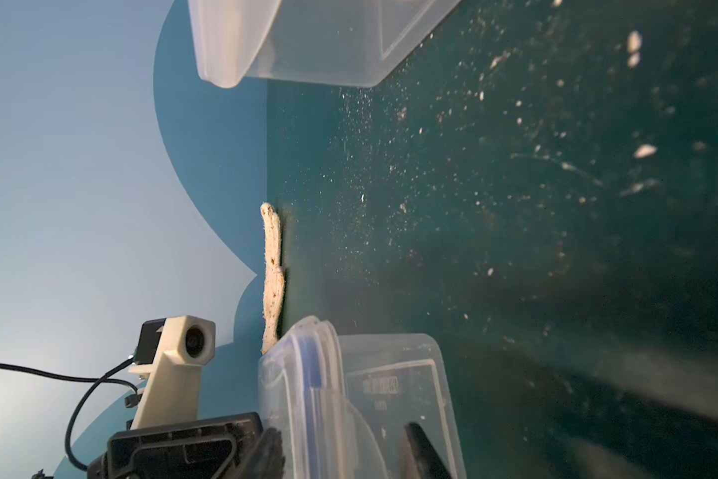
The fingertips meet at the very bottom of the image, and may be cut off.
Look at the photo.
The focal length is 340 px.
<question>Is the lid at 233,3 still farther away than 28 millimeters along the line the tool tip is pointing? Format: JSON</question>
<answer>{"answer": true}</answer>
<question>Left or right: which way must the jaws travel to line up with the lid at 233,3? Format: JSON</question>
<answer>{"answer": "left"}</answer>
<question>In the robot's wrist image, does the tool tip move up or down to aim at the lid at 233,3? Format: JSON</question>
<answer>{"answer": "up"}</answer>
